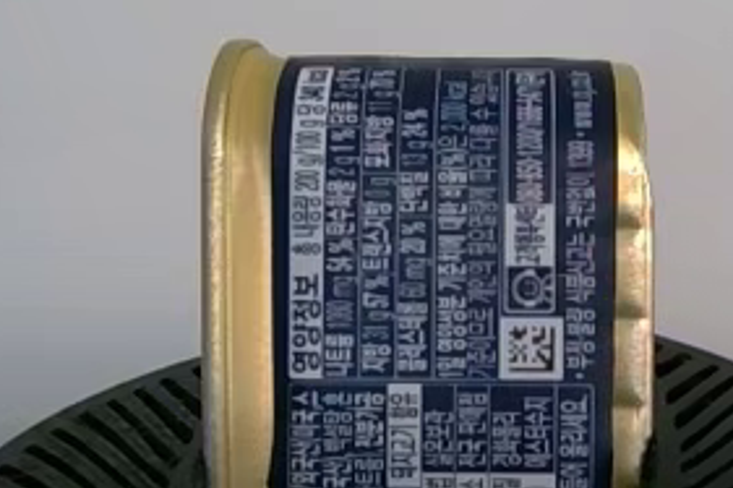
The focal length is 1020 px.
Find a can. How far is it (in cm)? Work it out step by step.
Location: (431, 225)
Endpoints: (204, 438), (648, 438)
Size in pixels = 648 - 204 = 444 px
True size: about 4.5 cm
Distance from the camera = focal length * true size / size in pixels = 1020 * 4.5 / 444 = 10.3 cm
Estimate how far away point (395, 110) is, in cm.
10.4
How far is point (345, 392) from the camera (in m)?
0.103
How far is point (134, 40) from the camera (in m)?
0.356
